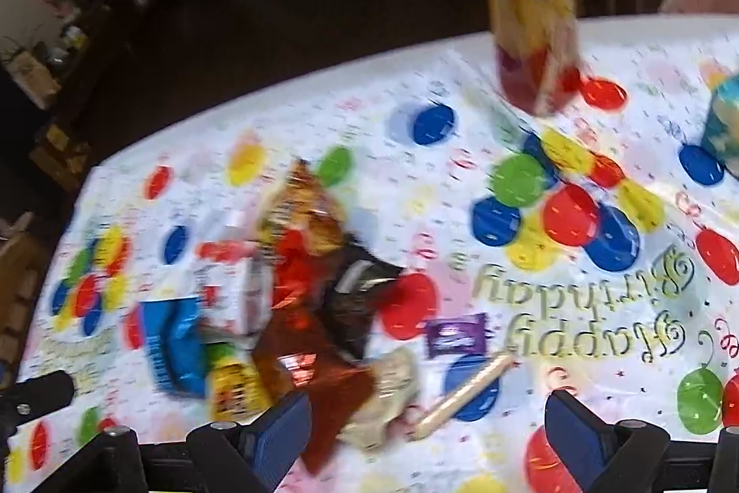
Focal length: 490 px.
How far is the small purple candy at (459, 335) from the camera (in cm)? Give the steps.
True size ≈ 4.1 cm
Edge pixels: (424, 337), (487, 334)
Size in the image = sqrt((487 - 424)^2 + (337 - 334)^2) = 63 px
Distance = focal length * true size / size in the image = 490 * 4.1 / 63 = 31.9 cm
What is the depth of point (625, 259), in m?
0.31
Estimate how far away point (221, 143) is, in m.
0.48
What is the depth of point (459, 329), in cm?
32.1
